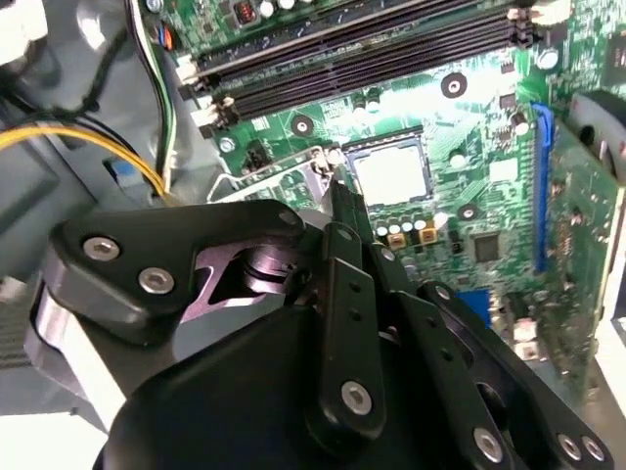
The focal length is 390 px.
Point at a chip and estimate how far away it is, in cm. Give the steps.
Location: (485, 244)
Edges: (474, 247), (499, 247)
Size in the image = 499 - 474 = 25 px
True size ~ 1.4 cm
Distance = focal length * true size / size in the image = 390 * 1.4 / 25 = 21.8 cm
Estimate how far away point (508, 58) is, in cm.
16.8
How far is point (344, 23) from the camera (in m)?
0.139
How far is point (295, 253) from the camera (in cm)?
11.2
